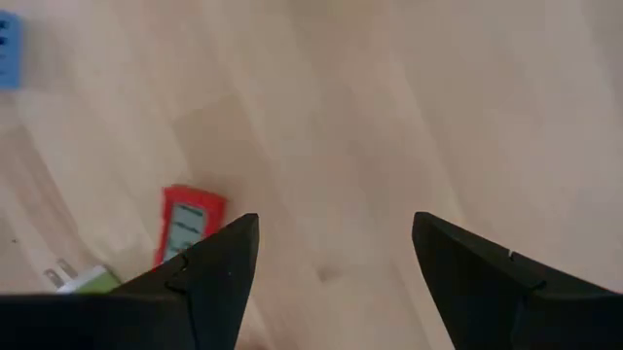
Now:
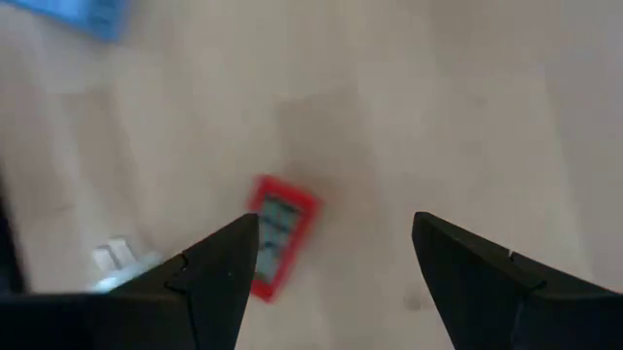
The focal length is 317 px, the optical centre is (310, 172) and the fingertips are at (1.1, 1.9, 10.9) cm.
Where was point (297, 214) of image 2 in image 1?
[205, 215]
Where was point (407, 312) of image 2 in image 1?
[320, 283]
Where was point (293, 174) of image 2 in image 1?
[197, 181]
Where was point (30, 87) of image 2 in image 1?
out of view
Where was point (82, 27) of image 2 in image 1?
out of view
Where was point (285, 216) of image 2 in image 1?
[195, 219]
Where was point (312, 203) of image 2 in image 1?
[218, 203]
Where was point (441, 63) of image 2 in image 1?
[309, 65]
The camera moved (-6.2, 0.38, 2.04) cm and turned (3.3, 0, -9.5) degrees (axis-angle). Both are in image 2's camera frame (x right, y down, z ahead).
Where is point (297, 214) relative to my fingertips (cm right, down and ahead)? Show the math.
In image 1: (205, 215)
Lens distortion: small
With the camera's turn undone = (205, 215) rotated by (-3.3, 0, 9.5) degrees = (197, 216)
Shift in x = 197 − 297 = -100 px
Pixels from centre = 197 − 310 = -113 px
Depth = (focal length × move right − pixels from centre × move ahead) ÷ shift = (317 × (-6.2) − (-113) × 2.04) ÷ (-100) = (-1965.4 − (-230.52)) ÷ (-100) = -1734.88 ÷ (-100) = 17.3 cm
Right of the camera = (x − centre x) × depth ÷ focal length = (297 − 310) × 17.3 ÷ 317 = -0.7 cm
Down from the camera = (y − centre y) × depth ÷ focal length = (214 − 172) × 17.3 ÷ 317 = 2.3 cm
Offset = (right, down, depth) − fingertips = (-0.7, 2.3, 17.3) − (1.1, 1.9, 10.9) = (-1.8, 0.4, 6.4) cm
Is that point where the fingertips would close? no
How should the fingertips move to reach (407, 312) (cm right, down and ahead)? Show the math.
In image 1: (320, 283)
Lens distortion: small
With the camera's turn undone = (320, 283) rotated by (-3.3, 0, 9.5) degrees = (300, 304)
Shift in x = 300 − 407 = -107 px
Pixels from centre = 300 − 310 = -10 px
Depth = (focal length × move right − pixels from centre × move ahead) ÷ shift = (317 × (-6.2) − (-10) × 2.04) ÷ (-107) = (-1965.4 − (-20.4)) ÷ (-107) = -1945 ÷ (-107) = 18.2 cm
Right of the camera = (x − centre x) × depth ÷ focal length = (407 − 310) × 18.2 ÷ 317 = 5.6 cm
Down from the camera = (y − centre y) × depth ÷ focal length = (312 − 172) × 18.2 ÷ 317 = 8.0 cm
Offset = (right, down, depth) − fingertips = (5.6, 8.0, 18.2) − (1.1, 1.9, 10.9) = (4.5, 6.1, 7.3) cm
Is that point where the fingertips would close? no
